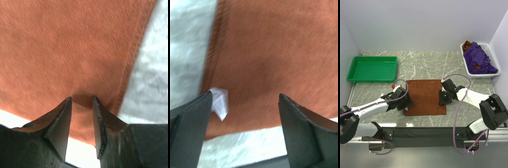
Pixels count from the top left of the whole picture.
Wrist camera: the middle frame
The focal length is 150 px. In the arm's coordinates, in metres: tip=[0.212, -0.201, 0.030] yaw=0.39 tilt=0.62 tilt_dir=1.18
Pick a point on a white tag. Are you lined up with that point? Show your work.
White tag: at (219, 102)
Where the gripper would land if lowered straight down: (237, 86)
Error right in the picture ≈ -0.021 m
Error up in the picture ≈ -0.015 m
Picture right, in the arm's axes = (cos(yaw), sin(yaw)) = (cos(0.39), sin(0.39)) = (0.925, 0.380)
Picture up, in the arm's axes = (-sin(yaw), cos(yaw)) = (-0.380, 0.925)
Move = error right · picture right + error up · picture up = -0.021 · (0.925, 0.380) + (-0.015) · (-0.380, 0.925) = (-0.014, -0.022) m
Goal = tip + move = (0.212, -0.201) + (-0.014, -0.022) = (0.198, -0.223) m
Length of the move = √((-0.014)² + (-0.022)²) = 0.026 m
Lined up (within 0.02 m)? 0.026 ≥ 0.02, so no
